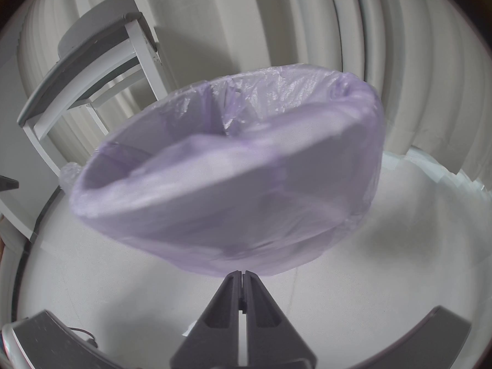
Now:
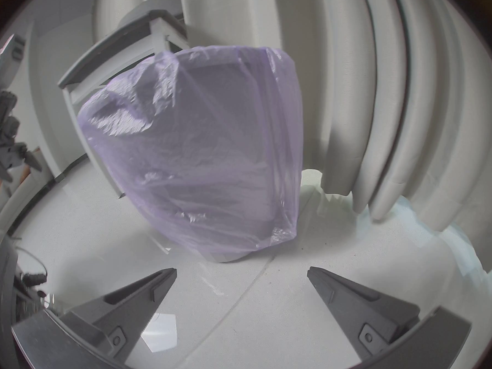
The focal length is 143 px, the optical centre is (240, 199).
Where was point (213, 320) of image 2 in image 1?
[292, 273]
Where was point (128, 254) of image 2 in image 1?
[173, 268]
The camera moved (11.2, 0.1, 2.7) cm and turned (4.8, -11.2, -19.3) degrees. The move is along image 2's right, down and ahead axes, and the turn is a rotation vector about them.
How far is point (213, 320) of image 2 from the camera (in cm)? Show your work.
In image 1: (292, 273)
Lens distortion: too large to triangulate
Depth by eye: about 15.6 cm
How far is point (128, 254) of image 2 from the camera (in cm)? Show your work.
In image 1: (173, 268)
Lens distortion: too large to triangulate
Depth by eye: about 24.8 cm
